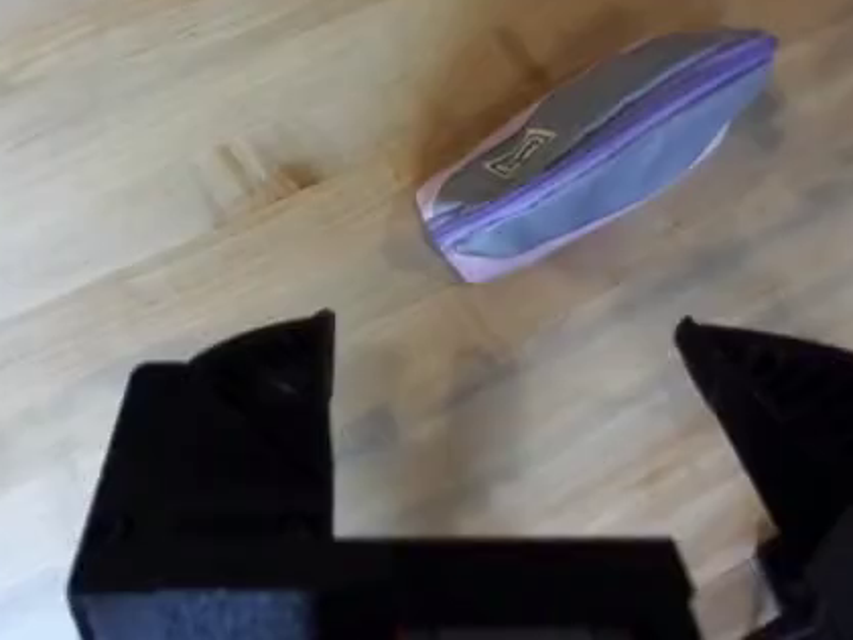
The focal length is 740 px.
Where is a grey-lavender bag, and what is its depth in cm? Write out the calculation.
Position in the image: (624, 129)
Endpoints: (432, 240), (774, 45)
Apparent size = √((774 − 432)² + (240 − 45)²) = 394 px
Real size ≈ 20.9 cm
Distance = focal length × real size / apparent size = 740 × 20.9 / 394 = 39.3 cm
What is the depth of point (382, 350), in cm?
44.1
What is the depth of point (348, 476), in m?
0.43
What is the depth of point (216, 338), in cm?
43.0
